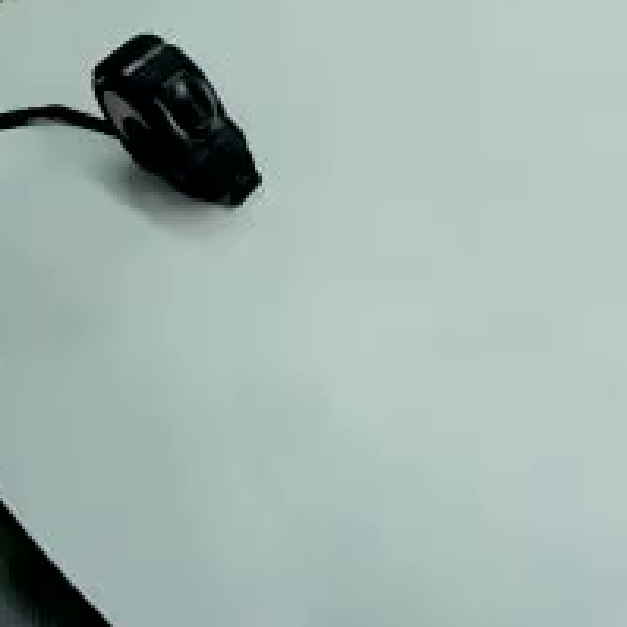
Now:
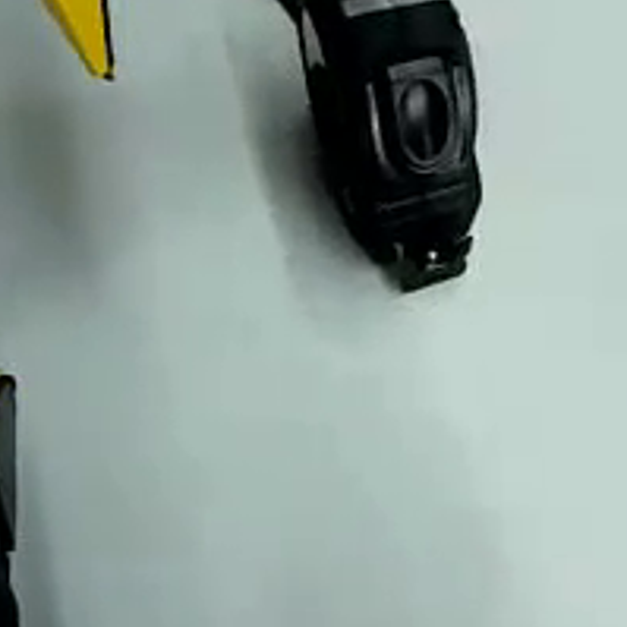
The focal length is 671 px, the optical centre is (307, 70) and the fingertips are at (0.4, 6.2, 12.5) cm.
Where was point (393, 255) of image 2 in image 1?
[220, 194]
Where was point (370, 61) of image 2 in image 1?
[151, 87]
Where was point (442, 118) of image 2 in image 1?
[201, 96]
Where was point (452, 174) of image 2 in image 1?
[220, 126]
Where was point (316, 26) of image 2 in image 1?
[118, 93]
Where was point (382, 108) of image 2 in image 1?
[168, 106]
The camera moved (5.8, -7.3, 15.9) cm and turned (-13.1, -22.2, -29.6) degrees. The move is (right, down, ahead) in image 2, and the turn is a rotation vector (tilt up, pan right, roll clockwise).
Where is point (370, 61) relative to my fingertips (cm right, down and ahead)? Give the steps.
Match in image 1: (151, 87)
Lens distortion: small
With the camera's turn undone = (151, 87) rotated by (13.1, 22.2, 29.6) degrees = (456, -77)
Parallax in y = -77 − 61 = -138 px
Pixels from centre = -77 − 70 = -147 px
Depth = (focal length × move down − pixels from centre × move ahead) ÷ parallax = (671 × (-7.3) − (-147) × 15.9) ÷ (-138) = (-4898.3 − (-2337.3)) ÷ (-138) = -2561 ÷ (-138) = 18.6 cm
Right of the camera = (x − centre x) × depth ÷ focal length = (370 − 307) × 18.6 ÷ 671 = 1.7 cm
Down from the camera = (y − centre y) × depth ÷ focal length = (61 − 70) × 18.6 ÷ 671 = -0.2 cm
From the fingertips = (right, down, depth) − fingertips = (1.7, -0.2, 18.6) − (0.4, 6.2, 12.5) = (1.3, -6.4, 6.1) cm
Between the fingers? no
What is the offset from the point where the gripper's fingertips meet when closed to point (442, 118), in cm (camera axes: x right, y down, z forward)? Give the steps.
Match in image 1: (201, 96)
Lens distortion: small
With the camera's turn undone = (201, 96) rotated by (13.1, 22.2, 29.6) degrees = (496, -45)
Parallax in y = -45 − 118 = -163 px
Pixels from centre = -45 − 70 = -115 px
Depth = (focal length × move down − pixels from centre × move ahead) ÷ parallax = (671 × (-7.3) − (-115) × 15.9) ÷ (-163) = (-4898.3 − (-1828.5)) ÷ (-163) = -3069.8 ÷ (-163) = 18.8 cm
Right of the camera = (x − centre x) × depth ÷ focal length = (442 − 307) × 18.8 ÷ 671 = 3.8 cm
Down from the camera = (y − centre y) × depth ÷ focal length = (118 − 70) × 18.8 ÷ 671 = 1.3 cm
From the fingertips = (right, down, depth) − fingertips = (3.8, 1.3, 18.8) − (0.4, 6.2, 12.5) = (3.4, -4.9, 6.3) cm
Between the fingers? no
